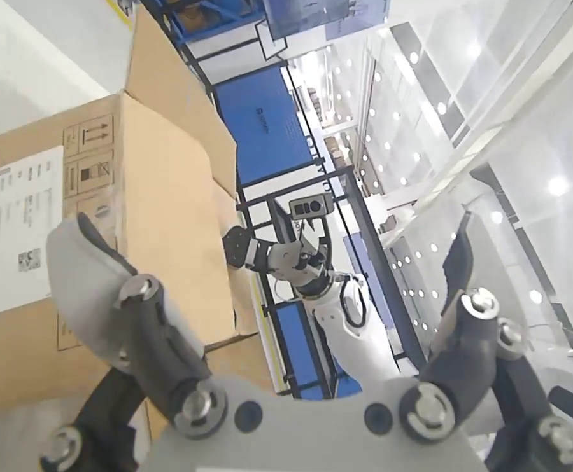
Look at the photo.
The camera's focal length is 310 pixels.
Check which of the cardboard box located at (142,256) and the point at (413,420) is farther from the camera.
the cardboard box located at (142,256)
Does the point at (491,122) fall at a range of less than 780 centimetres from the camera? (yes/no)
yes
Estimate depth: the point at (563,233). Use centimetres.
roughly 403.0 centimetres
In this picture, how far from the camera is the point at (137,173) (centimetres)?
roughly 25.8 centimetres
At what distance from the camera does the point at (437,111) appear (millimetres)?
roughly 5139 millimetres
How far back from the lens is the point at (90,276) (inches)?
roughly 3.3 inches
